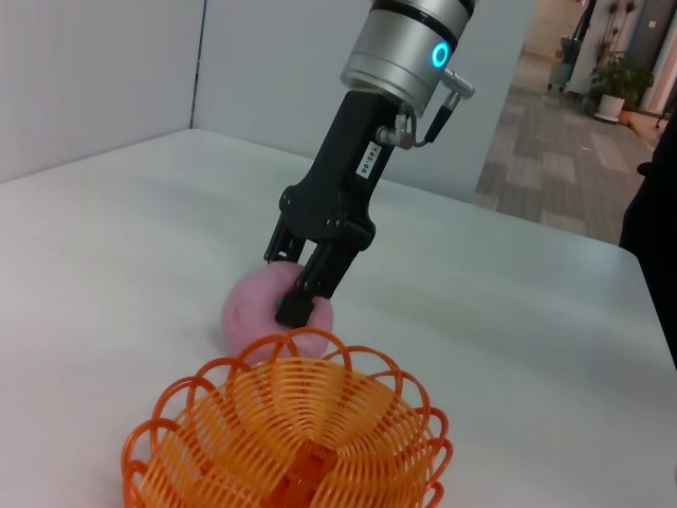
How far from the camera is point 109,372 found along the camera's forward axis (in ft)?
1.145

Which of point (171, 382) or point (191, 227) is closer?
point (171, 382)

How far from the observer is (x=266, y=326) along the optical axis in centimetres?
35.4

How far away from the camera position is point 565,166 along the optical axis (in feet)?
10.237

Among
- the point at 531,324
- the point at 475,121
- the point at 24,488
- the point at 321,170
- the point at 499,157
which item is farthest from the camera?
the point at 499,157

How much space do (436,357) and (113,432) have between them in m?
0.210

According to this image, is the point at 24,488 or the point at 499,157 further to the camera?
the point at 499,157

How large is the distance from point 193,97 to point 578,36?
406.1 cm

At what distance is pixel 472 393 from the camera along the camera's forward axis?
0.398m

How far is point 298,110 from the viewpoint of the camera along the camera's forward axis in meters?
0.794

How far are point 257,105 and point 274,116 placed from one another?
0.99 inches

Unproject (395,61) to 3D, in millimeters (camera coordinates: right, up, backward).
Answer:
(30, 93, -308)

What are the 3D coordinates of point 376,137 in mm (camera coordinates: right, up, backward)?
(22, 60, -323)

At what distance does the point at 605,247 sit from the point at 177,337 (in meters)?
0.506

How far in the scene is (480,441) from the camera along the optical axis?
35.6 cm

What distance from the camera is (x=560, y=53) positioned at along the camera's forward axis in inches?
174.23

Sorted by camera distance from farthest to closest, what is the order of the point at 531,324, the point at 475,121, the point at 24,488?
the point at 475,121 > the point at 531,324 > the point at 24,488

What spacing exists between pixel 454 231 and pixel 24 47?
0.424 m

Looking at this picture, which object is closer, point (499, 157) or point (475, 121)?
point (475, 121)

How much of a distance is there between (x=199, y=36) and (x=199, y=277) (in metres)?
0.420

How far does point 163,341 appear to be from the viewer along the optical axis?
0.383 meters

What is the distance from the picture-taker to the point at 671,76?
405.6 centimetres

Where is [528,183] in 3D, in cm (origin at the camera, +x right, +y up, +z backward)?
(82.2, 30.6, -270.5)
